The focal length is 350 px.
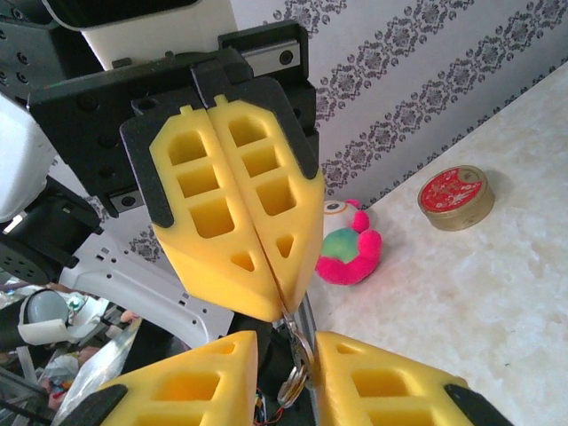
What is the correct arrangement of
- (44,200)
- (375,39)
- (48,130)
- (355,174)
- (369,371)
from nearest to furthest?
(369,371) < (48,130) < (44,200) < (375,39) < (355,174)

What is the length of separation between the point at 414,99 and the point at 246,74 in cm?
63.3

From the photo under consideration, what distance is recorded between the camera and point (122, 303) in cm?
39.6

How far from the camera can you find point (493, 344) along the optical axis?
0.367m

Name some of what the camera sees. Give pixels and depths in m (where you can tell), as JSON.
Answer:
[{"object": "silver key ring", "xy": [295, 372]}, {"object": "round red-lidded tin", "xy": [457, 197], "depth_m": 0.491}]

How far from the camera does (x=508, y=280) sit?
15.83 inches

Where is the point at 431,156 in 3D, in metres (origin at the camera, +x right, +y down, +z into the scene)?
(0.307, -0.125, 0.723)

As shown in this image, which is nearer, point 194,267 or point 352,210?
point 194,267

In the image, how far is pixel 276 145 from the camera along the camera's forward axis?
0.105 metres

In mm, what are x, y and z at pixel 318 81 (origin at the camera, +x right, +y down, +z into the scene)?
(61, -245, 630)

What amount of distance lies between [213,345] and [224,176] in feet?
0.150

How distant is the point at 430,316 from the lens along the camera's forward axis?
43.8 centimetres

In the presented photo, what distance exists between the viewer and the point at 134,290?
39.2 cm

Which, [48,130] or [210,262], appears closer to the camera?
[210,262]

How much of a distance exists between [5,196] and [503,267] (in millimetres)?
524

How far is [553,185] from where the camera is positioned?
0.450 metres

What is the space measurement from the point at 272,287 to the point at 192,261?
0.022 m

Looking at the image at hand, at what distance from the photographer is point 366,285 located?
1.791 ft
